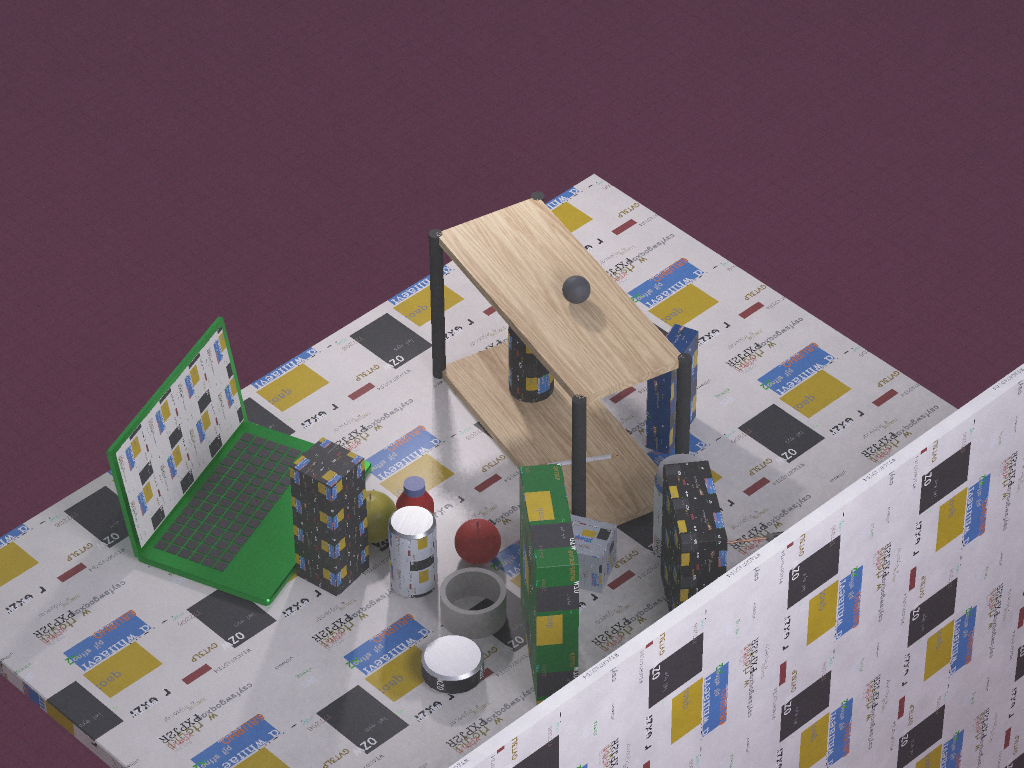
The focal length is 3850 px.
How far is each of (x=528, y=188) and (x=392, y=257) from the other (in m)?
0.31

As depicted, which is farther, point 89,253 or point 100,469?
point 89,253

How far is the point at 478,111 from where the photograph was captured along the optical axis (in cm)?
716.2

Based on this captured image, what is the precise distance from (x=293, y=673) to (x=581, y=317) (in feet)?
2.10

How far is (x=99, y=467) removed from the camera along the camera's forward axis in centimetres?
645.2

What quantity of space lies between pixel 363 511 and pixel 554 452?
361 millimetres

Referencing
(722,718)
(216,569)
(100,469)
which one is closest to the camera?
(722,718)

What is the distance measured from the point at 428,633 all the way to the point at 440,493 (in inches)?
10.96

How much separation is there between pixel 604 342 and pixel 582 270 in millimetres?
156

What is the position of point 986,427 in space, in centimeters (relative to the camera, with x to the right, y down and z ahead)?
(63.5, 5.8, 514.5)

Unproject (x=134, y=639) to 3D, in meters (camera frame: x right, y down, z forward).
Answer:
(-0.518, 0.351, 5.281)

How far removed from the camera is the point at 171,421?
5397mm

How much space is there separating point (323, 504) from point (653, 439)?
56.1cm

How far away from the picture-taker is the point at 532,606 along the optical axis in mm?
5119

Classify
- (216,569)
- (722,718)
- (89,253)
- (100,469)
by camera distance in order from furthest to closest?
1. (89,253)
2. (100,469)
3. (216,569)
4. (722,718)

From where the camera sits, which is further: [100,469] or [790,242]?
[790,242]

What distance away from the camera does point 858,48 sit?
7.30m

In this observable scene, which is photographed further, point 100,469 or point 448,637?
point 100,469

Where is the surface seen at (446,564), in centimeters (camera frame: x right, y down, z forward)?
(-9.2, 25.3, 538.5)

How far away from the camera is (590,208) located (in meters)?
5.96

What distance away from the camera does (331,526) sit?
5.25 meters

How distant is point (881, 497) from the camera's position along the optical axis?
503.4 cm

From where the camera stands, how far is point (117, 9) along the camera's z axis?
740.7 centimetres
